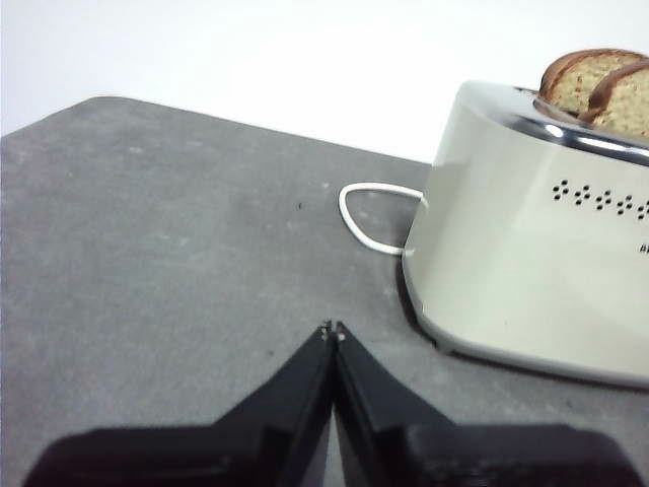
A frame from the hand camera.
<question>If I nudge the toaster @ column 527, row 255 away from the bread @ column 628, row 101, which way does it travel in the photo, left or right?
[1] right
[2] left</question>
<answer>2</answer>
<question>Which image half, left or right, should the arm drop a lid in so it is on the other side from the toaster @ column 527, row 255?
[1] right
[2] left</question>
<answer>2</answer>
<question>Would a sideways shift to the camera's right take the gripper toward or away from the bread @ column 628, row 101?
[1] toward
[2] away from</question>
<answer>1</answer>
